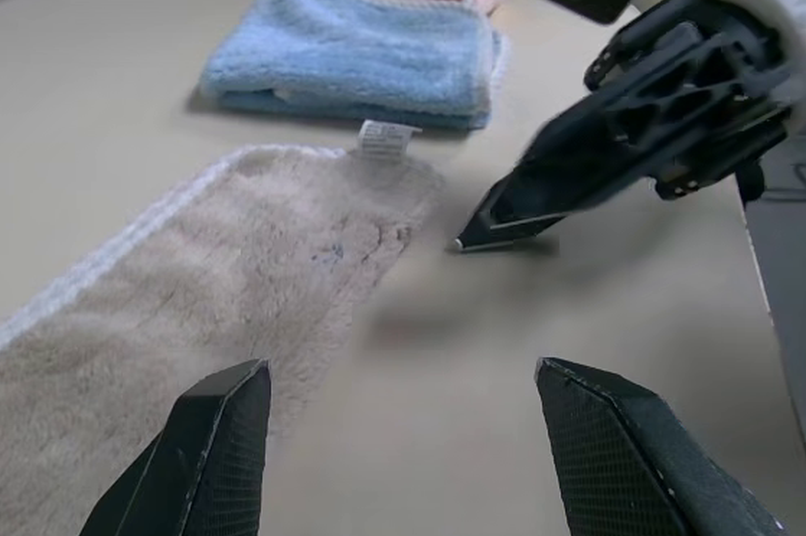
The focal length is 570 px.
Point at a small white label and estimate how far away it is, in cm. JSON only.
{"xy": [382, 140], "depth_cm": 26.6}
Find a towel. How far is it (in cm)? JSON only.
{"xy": [317, 49], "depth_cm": 30.7}
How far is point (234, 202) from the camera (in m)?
0.23
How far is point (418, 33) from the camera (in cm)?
32.8
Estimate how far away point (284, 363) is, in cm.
17.9
